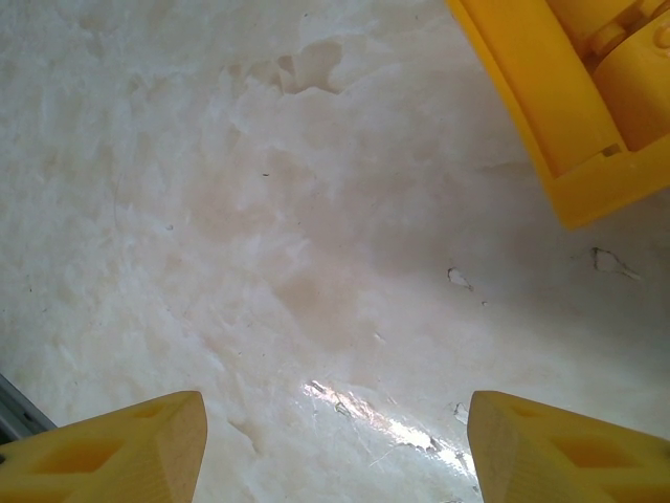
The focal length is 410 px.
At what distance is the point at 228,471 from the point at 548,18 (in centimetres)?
24.6

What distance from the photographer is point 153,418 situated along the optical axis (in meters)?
0.08

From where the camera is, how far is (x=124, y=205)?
0.28 metres

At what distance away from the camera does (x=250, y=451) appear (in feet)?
0.71

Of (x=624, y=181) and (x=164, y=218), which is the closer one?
(x=624, y=181)

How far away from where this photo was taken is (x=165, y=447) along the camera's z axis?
7.4 centimetres

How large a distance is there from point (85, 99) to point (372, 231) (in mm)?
269

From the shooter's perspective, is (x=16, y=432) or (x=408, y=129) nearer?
(x=408, y=129)

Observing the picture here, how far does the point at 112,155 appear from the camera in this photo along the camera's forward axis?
0.29 metres

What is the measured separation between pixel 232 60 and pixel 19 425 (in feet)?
1.12

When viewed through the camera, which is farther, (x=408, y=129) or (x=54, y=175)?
(x=54, y=175)

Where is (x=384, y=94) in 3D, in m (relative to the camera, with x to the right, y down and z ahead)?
(0.023, -0.073, 0.187)

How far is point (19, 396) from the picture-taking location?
345mm

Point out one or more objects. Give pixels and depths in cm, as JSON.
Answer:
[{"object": "tabletop", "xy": [361, 410], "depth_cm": 18.7}]

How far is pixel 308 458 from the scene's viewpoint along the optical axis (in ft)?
0.65

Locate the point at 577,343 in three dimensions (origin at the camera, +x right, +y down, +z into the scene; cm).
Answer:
(8.6, 3.1, 14.5)

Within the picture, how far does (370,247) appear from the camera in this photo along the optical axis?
188mm

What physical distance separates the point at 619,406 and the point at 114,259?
0.968 feet
